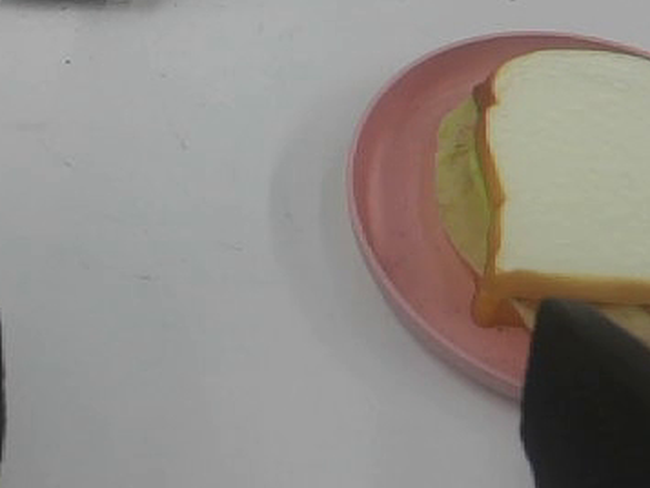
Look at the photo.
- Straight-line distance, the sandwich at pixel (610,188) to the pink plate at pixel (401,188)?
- Approx. 9.8 cm.
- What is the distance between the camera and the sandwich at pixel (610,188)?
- Approx. 39.6 cm.
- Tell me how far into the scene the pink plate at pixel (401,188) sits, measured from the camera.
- Approx. 44.7 cm.
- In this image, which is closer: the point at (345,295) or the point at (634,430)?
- The point at (634,430).
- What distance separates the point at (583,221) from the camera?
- Approx. 38.7 cm.
